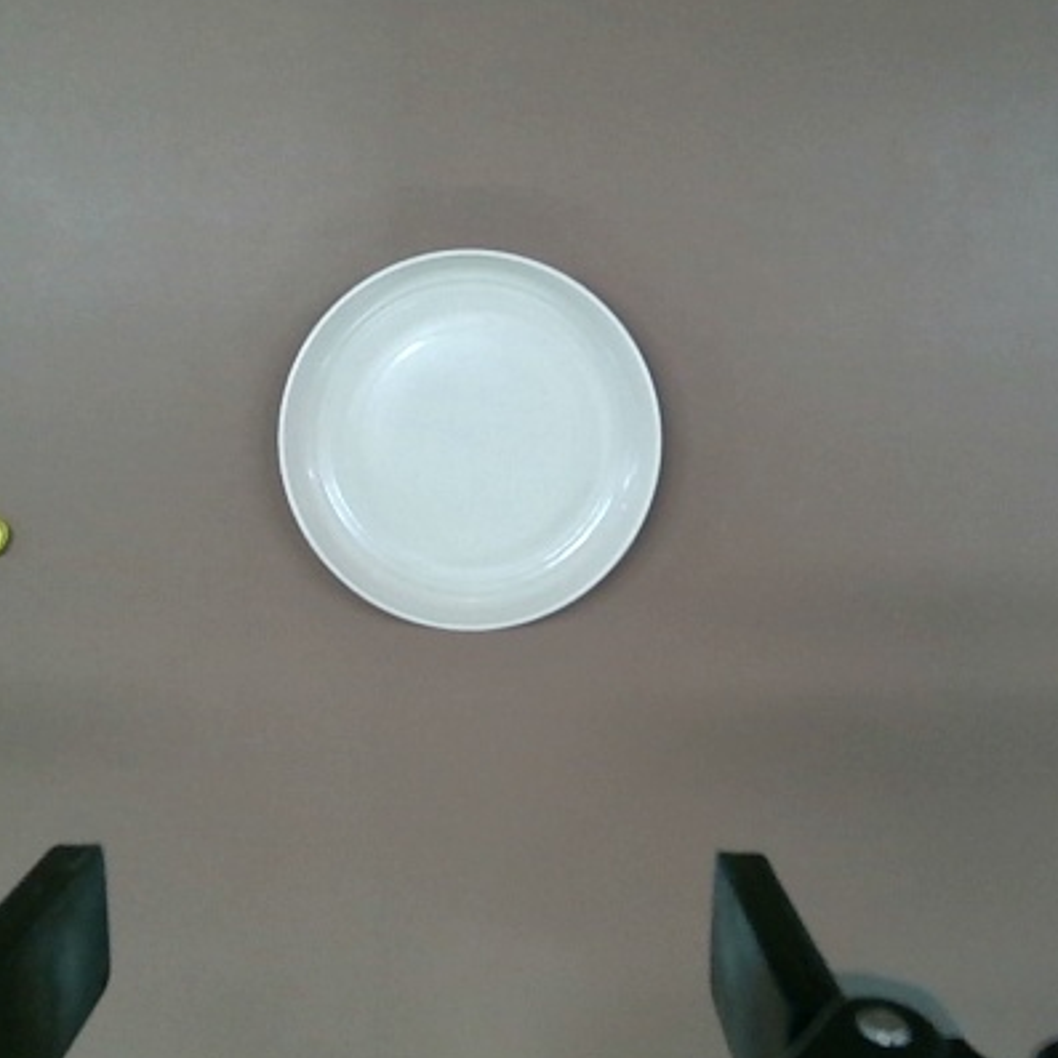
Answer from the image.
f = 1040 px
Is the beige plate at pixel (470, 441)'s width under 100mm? No.
